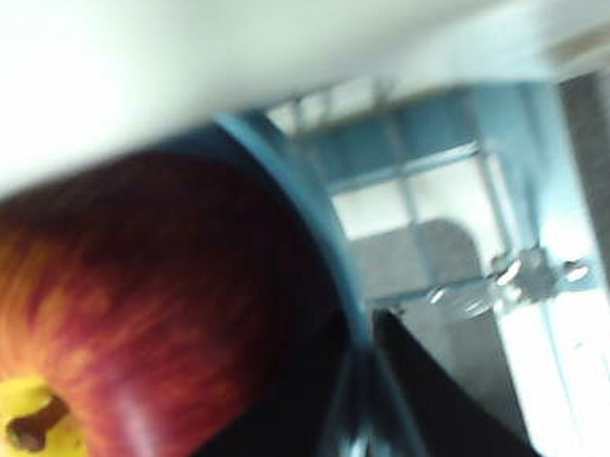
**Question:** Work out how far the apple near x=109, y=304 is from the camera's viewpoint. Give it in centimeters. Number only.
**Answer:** 12

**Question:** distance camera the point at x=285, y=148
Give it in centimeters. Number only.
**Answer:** 12

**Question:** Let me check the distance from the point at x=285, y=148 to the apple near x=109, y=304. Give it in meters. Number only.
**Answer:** 0.04

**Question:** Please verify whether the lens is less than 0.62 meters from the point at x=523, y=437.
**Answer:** yep

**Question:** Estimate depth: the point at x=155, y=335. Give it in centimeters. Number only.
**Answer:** 12

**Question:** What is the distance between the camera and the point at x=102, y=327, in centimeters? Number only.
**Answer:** 12

